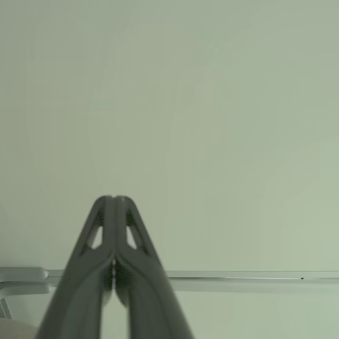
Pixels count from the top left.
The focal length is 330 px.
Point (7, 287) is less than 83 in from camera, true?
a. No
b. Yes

b

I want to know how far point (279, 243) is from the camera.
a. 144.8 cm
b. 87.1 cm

b

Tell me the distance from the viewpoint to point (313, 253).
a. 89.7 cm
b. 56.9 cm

a

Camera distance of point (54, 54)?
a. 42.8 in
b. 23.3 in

b

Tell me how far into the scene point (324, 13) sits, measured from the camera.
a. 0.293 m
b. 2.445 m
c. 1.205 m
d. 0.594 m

d

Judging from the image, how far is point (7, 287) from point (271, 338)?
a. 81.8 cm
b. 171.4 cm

a

